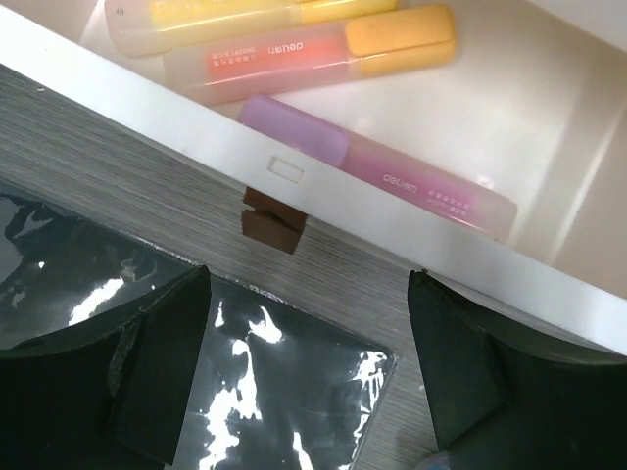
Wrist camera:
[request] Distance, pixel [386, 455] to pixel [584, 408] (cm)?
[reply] My estimate is 22.7 centimeters.
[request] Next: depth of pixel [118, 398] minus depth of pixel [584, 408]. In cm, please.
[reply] Pixel [118, 398] is 2.6 centimeters farther back.
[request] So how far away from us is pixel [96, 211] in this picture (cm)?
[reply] Roughly 24.6 centimeters.
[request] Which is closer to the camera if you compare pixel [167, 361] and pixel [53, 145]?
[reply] Looks like pixel [167, 361].
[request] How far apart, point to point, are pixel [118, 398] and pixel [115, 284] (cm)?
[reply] 18.1 centimeters or so.
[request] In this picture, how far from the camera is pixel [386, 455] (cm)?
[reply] 24.8 centimeters, roughly.
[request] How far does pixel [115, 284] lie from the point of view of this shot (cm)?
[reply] It's 24.1 centimeters away.
